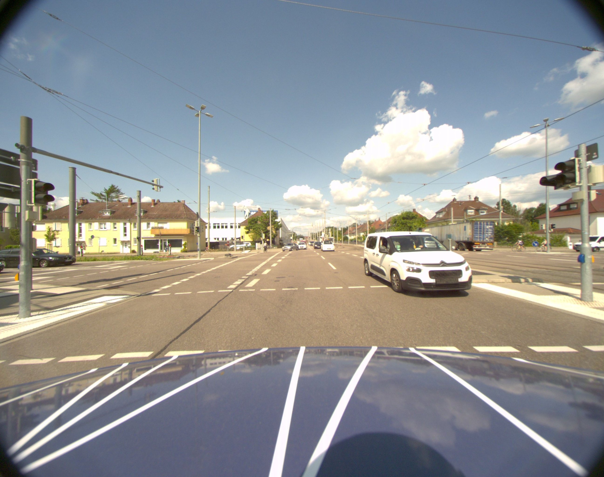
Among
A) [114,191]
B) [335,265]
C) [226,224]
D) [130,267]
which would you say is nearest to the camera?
[335,265]

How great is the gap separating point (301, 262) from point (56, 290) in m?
12.2

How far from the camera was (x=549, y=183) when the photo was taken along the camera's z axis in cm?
496

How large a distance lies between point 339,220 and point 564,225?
4369cm

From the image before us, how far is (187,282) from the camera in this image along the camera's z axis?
9669 millimetres

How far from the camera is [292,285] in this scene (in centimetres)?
796

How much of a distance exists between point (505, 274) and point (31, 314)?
52.6 ft

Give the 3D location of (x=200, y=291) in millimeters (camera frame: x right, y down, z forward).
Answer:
(-3764, 1832, 7741)

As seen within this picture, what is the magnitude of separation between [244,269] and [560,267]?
55.3 ft

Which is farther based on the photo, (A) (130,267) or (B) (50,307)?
(A) (130,267)

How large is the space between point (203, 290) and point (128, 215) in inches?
1766

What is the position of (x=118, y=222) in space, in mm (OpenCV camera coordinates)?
(-34621, -3406, 39644)

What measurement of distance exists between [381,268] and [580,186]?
4.68m

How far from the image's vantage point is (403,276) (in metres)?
6.00

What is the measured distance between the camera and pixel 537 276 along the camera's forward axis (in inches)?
336

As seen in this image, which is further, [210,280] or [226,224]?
[226,224]

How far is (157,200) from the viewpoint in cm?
4461

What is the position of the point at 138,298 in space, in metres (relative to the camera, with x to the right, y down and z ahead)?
(-5.59, 1.95, 7.19)

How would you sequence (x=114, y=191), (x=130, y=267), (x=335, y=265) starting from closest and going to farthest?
(x=335, y=265)
(x=130, y=267)
(x=114, y=191)

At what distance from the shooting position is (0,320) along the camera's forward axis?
5041mm

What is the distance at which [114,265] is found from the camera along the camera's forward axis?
56.5 ft

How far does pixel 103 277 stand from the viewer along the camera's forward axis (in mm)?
11634

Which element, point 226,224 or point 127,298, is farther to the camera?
point 226,224
